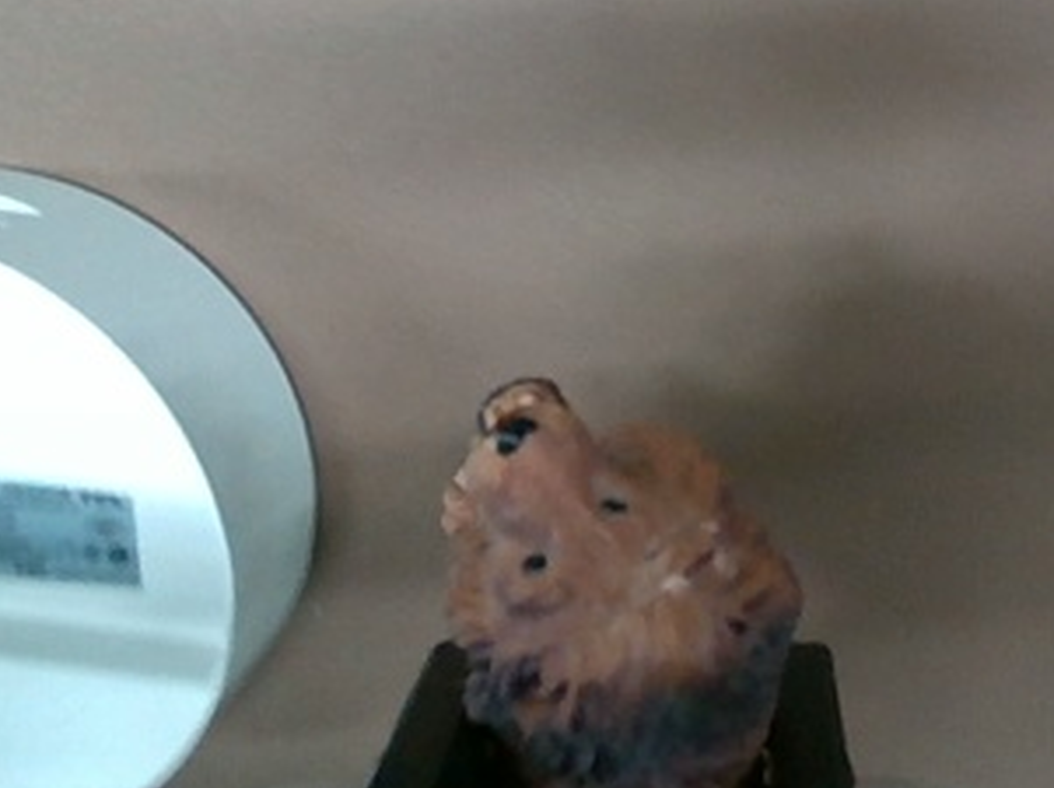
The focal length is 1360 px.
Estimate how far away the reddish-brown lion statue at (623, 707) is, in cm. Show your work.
True span ≈ 3.1 cm
Edges: (467, 707), (775, 707)
Span in pixels = 775 - 467 = 308 px
Distance = focal length * true span / span in pixels = 1360 * 3.1 / 308 = 13.7 cm
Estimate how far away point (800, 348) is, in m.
0.241
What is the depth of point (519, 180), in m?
0.238
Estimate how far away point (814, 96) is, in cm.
23.0
